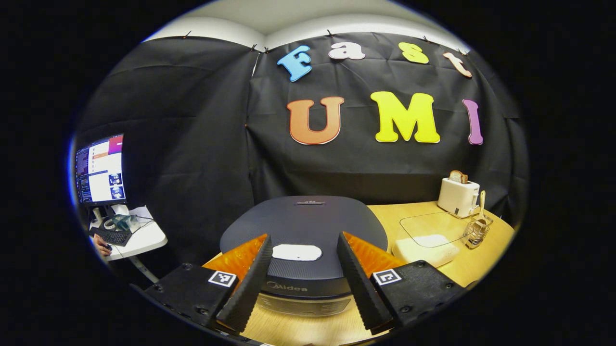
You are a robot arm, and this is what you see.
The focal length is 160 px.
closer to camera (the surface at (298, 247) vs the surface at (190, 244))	the surface at (298, 247)
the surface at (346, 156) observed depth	0.702m
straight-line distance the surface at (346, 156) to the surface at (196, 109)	0.858m
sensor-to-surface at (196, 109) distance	0.597m
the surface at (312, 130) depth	0.745m
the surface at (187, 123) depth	0.581m
